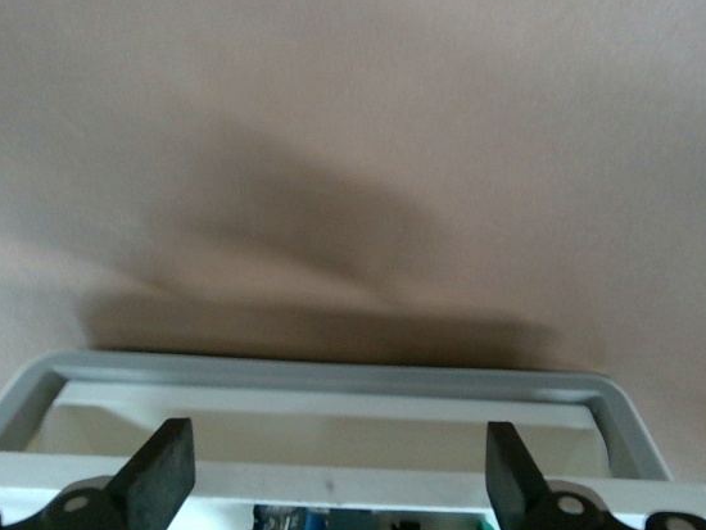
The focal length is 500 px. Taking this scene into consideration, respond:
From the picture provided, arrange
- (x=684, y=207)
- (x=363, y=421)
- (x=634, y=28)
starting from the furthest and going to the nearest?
(x=363, y=421)
(x=684, y=207)
(x=634, y=28)

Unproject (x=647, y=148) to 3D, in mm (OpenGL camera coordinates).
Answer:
(105, 42, -172)

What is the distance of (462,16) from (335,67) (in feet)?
0.144

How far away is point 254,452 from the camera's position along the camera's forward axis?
234 millimetres

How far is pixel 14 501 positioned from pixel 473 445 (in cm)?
17.7

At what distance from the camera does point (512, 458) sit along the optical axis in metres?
0.124

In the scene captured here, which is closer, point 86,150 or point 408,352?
point 86,150

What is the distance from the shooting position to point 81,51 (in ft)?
0.558

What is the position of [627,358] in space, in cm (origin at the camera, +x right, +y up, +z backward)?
(13.1, -4.5, -23.2)

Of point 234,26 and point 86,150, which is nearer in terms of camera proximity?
point 234,26

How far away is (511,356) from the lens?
23.7cm

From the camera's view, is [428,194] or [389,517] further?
[428,194]

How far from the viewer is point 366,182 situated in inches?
7.48

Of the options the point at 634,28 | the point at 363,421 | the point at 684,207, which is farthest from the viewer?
the point at 363,421

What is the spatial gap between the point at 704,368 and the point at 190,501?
234 mm

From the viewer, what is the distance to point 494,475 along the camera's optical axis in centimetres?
13.8

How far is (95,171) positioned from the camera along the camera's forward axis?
0.645 feet

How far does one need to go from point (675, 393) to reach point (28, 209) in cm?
31.2

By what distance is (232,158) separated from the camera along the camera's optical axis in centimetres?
18.9

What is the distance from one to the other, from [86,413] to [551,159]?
22.9cm

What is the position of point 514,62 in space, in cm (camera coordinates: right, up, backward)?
(5.3, 6.7, -16.0)

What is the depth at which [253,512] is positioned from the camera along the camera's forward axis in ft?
0.575

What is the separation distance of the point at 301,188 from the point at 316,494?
0.358ft
